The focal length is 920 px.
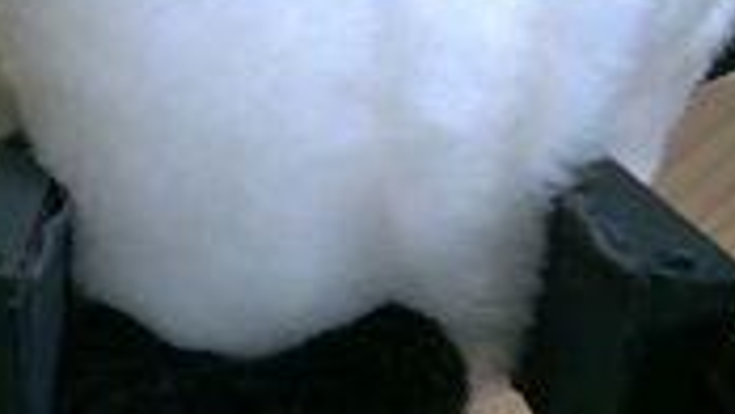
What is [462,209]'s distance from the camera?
8.6cm

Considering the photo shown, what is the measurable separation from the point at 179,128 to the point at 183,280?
15mm

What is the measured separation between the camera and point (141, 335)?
8.6 cm

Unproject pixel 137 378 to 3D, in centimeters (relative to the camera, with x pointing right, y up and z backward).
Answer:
(-2.1, -1.6, -8.2)

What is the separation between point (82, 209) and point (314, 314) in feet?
0.08

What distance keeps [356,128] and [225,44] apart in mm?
14

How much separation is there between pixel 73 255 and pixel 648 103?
0.06 meters

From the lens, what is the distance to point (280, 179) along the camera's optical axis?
8.1cm

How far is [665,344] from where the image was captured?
7.7 centimetres

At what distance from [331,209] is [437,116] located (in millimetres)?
12

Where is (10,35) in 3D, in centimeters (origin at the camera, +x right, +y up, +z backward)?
(-3.3, 1.6, -8.1)

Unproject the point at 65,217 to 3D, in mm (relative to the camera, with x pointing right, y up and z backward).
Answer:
(-28, -1, -82)

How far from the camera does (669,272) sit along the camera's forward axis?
0.248 ft

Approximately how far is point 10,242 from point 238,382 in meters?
0.03

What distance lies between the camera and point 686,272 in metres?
0.08

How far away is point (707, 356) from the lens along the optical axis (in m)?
0.08

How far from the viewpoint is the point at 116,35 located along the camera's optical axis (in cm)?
7.6

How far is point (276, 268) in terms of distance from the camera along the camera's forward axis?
0.08 m
